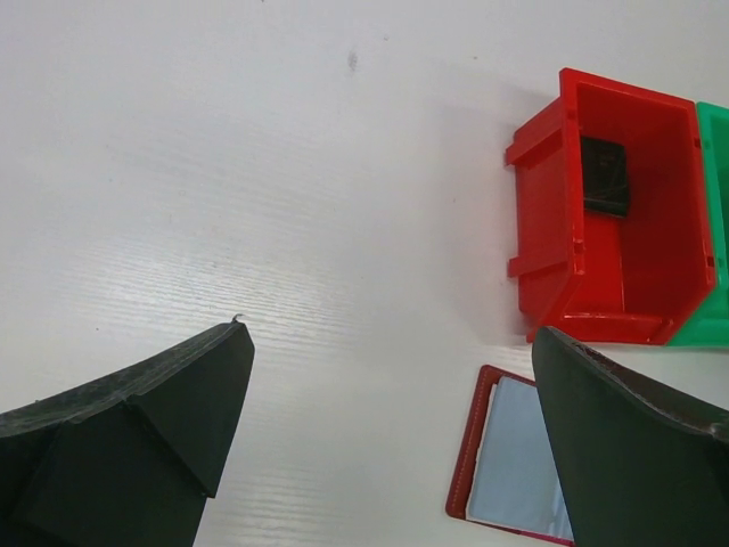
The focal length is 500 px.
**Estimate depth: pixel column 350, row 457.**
~12.3 inches

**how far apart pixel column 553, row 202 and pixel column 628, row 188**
~4.3 inches

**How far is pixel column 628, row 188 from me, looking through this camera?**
~15.2 inches

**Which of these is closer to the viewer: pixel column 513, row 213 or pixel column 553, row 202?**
pixel column 553, row 202

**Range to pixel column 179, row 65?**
~13.1 inches

